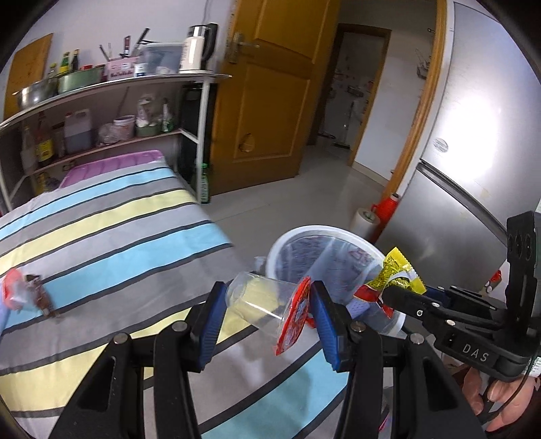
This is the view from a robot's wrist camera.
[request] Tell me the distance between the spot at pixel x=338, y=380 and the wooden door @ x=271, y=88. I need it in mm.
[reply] 1308
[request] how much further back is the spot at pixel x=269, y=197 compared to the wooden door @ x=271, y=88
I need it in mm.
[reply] 364
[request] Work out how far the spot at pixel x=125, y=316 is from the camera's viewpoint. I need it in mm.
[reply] 148
